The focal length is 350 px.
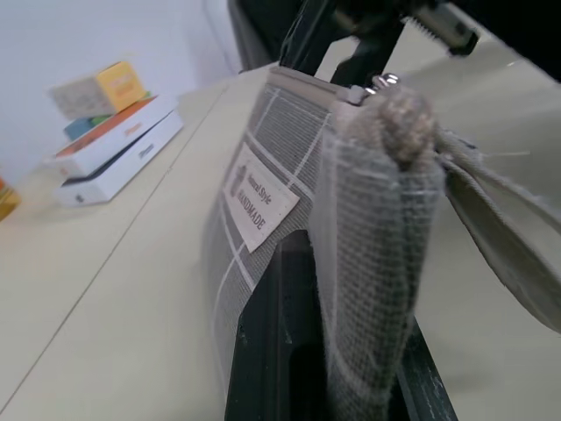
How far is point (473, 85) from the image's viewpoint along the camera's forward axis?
292 mm

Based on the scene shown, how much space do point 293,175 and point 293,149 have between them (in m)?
0.010

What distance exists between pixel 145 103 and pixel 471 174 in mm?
514

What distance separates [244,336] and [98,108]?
0.582 m

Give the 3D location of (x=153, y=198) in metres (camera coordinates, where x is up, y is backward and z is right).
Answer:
(0.013, -0.368, -0.134)

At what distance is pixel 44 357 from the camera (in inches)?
9.11

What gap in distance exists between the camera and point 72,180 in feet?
1.398

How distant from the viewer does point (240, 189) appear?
0.151 metres

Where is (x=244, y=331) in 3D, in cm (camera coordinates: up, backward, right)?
(-2.3, -6.6, -0.7)

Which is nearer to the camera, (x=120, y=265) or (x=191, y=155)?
(x=120, y=265)

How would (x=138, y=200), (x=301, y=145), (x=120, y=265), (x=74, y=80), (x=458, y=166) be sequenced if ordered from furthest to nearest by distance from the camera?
1. (x=74, y=80)
2. (x=138, y=200)
3. (x=120, y=265)
4. (x=301, y=145)
5. (x=458, y=166)

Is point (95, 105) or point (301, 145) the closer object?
point (301, 145)

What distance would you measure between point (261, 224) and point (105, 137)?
1.281ft

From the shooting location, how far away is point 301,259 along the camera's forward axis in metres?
0.070

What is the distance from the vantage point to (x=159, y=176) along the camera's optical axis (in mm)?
409

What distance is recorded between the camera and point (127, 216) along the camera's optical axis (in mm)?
358

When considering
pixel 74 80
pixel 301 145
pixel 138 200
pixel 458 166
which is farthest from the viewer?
pixel 74 80

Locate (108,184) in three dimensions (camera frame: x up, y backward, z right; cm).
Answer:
(3.1, -40.5, -20.1)

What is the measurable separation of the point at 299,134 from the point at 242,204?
0.135 feet

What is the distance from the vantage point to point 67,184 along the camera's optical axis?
0.424 meters

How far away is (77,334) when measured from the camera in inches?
9.35

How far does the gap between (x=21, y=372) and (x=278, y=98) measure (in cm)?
24.5

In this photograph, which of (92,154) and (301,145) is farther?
(92,154)
